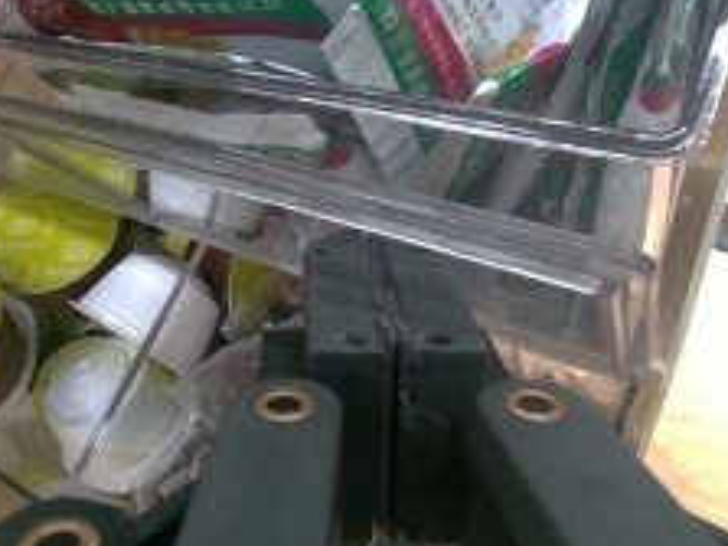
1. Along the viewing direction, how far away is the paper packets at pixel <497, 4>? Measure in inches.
Roughly 5.4 inches.
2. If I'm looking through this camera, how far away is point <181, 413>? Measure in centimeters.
Roughly 23.3 centimeters.
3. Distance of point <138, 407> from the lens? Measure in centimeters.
Roughly 22.4 centimeters.
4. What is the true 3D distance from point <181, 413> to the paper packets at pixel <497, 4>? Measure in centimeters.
Roughly 16.2 centimeters.
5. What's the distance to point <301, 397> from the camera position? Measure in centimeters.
Roughly 7.3 centimeters.
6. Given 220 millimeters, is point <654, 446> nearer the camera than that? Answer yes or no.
No.
